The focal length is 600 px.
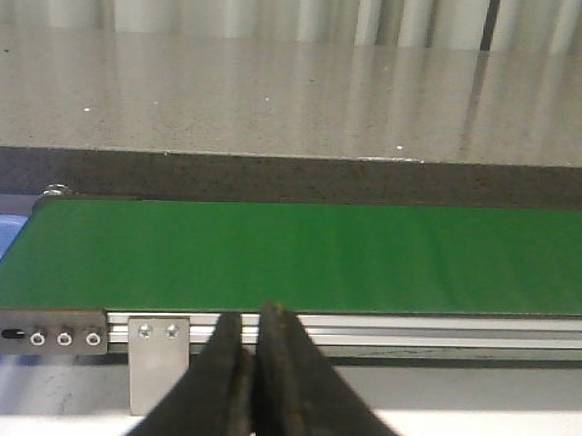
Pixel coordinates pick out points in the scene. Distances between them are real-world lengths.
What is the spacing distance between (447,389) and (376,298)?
0.297 ft

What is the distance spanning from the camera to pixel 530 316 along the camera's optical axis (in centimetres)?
35.2

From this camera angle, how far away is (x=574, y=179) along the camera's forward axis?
53.6 centimetres

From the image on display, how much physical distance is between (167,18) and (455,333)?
2.896ft

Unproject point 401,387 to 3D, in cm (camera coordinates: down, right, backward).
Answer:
(10.9, 7.1, -39.0)

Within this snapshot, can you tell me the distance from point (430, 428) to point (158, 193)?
283mm

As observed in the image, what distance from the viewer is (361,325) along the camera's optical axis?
341 millimetres

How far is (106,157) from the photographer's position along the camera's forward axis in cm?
48.6

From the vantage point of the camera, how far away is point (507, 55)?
1.098m

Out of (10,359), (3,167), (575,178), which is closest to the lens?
(10,359)

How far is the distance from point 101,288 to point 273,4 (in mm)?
855

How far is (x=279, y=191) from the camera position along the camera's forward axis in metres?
0.515

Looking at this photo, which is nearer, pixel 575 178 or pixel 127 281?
pixel 127 281

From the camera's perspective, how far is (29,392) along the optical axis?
35.6 cm

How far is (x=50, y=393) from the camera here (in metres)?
0.357

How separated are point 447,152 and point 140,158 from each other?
267 millimetres

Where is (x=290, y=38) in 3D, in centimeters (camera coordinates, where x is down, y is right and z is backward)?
(-33.0, -0.2, -109.9)

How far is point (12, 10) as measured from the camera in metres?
1.032

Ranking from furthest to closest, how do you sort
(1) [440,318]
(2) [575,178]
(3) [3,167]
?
1. (2) [575,178]
2. (3) [3,167]
3. (1) [440,318]

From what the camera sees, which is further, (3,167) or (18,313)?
(3,167)

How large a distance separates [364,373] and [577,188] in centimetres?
27.7

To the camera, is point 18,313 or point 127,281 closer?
point 18,313

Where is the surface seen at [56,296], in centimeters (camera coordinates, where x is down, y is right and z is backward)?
(4.4, -13.1, -32.9)
